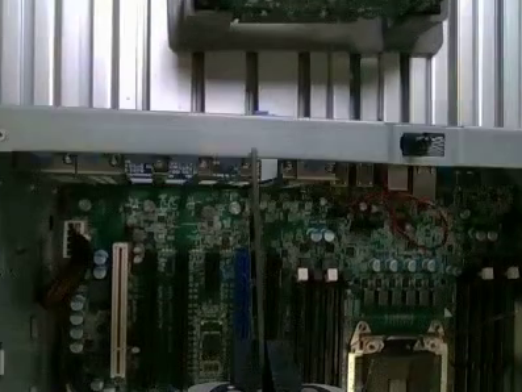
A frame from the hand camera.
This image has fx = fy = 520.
Input: Find the distance between point <176, 130> and the camera. Use a full sentence.
Output: Point <176, 130> has a depth from the camera of 19.8 cm.
Input: camera distance: point <36, 381> less than point <207, 24>? Write 1 for yes and 0 for no.
Output: 1
Input: How far from the camera would you say point <400, 278> is? Use a full sentence.
Output: The camera sees point <400, 278> at a depth of 38.3 cm.
Input: Answer this for the image: point <66, 120> closer to the camera than point <163, 384>? Write 1 for yes and 0 for no.
Output: 1
Input: What's the depth to point <446, 187>? Use a full sentence.
Output: The camera sees point <446, 187> at a depth of 39.3 cm.
Input: How far off is point <207, 24> from point <400, 278>? Use a full sentence.
Output: The distance separating point <400, 278> and point <207, 24> is roughly 22.4 cm.
Input: how far is it point <66, 120> to point <176, 130>
Use a full sentence.
Output: The Euclidean distance from point <66, 120> to point <176, 130> measures 4.1 cm.
